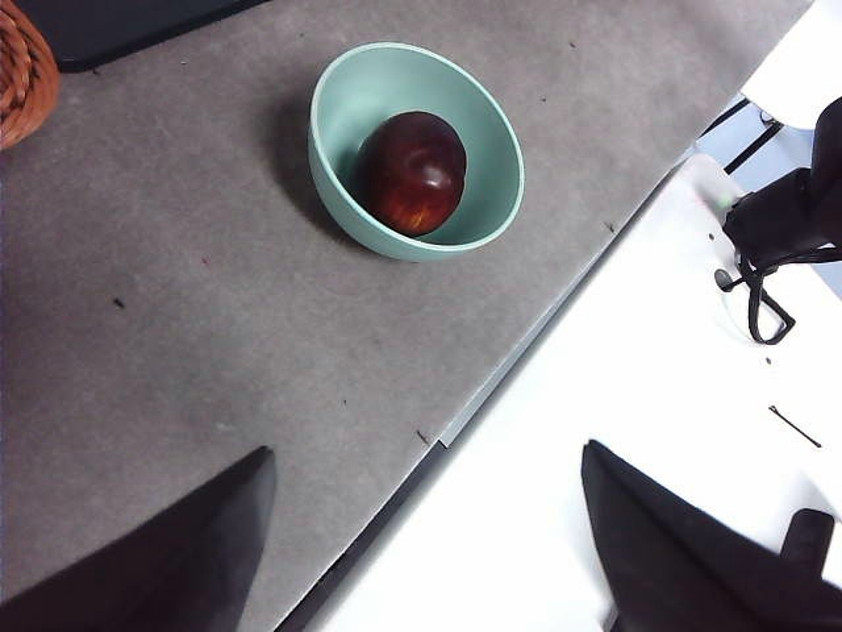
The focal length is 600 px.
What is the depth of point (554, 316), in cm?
39.0
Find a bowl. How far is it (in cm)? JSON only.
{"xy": [340, 107], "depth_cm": 33.1}
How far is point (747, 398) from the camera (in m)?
0.44
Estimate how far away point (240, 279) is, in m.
0.30
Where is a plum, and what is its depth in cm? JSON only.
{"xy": [411, 173], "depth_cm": 29.9}
